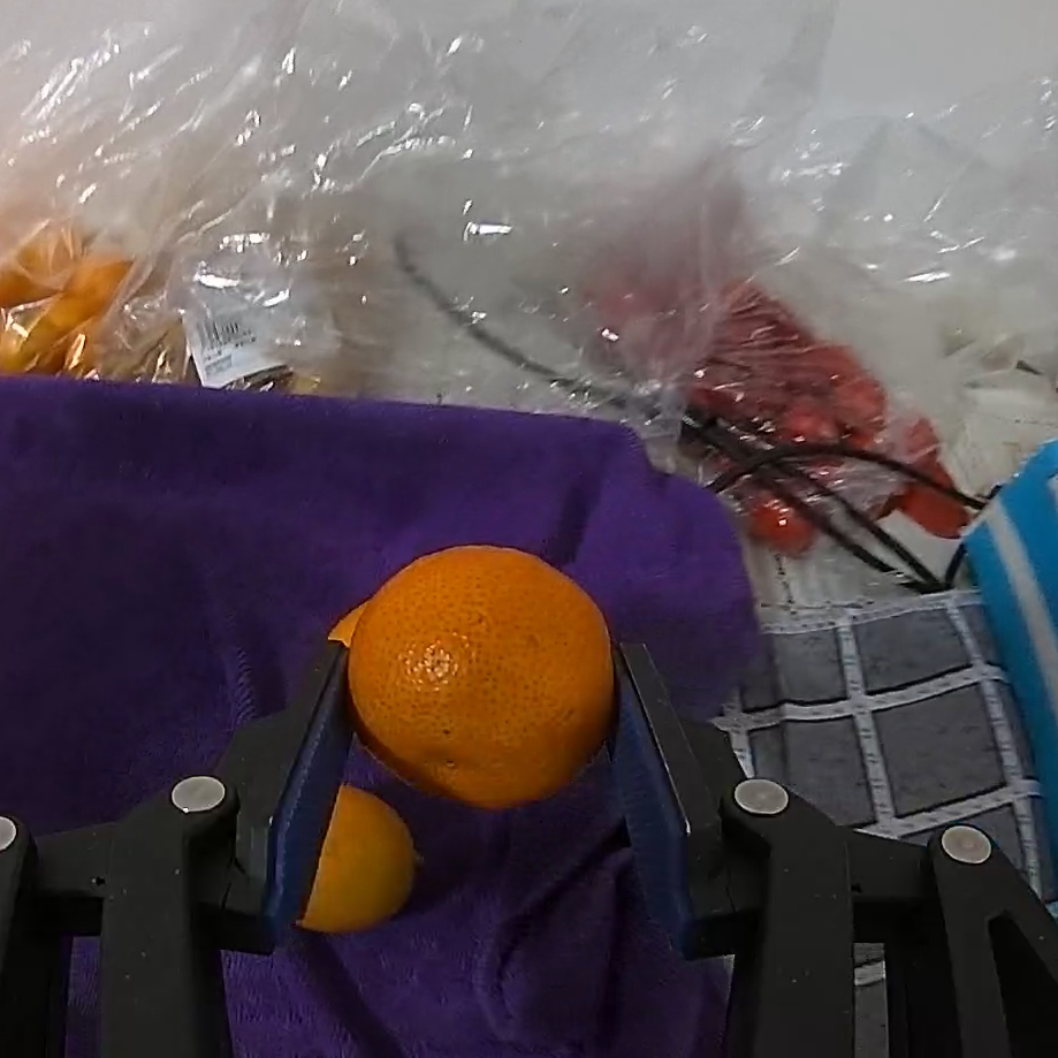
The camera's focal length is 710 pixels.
The camera sees the big orange located at (481,655) at a depth of 0.095 m.
Between the purple towel located at (136,568) and the yellow fruit located at (366,858), the one that lies farther from the camera is the purple towel.
A straight line from the yellow fruit located at (366,858) to the big orange located at (481,655) would be 0.065 m long.
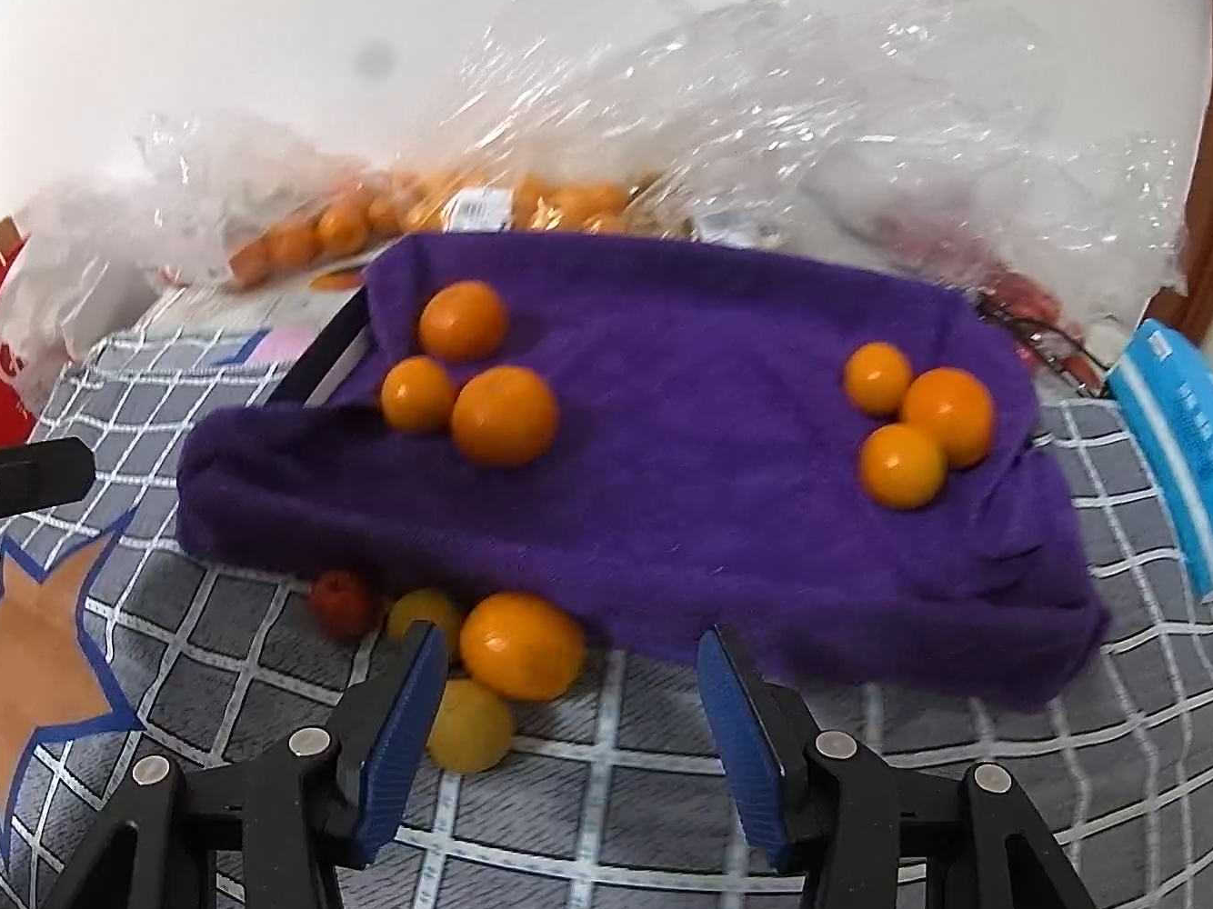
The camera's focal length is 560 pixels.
The camera sees the yellow fruit located at (473,729) at a depth of 0.141 m.
Between the red fruit located at (346,610) and the purple towel located at (696,494), the one that lies farther from the camera is the purple towel.
A straight line from the yellow fruit located at (473,729) to the purple towel located at (696,494) would be 0.117 m long.
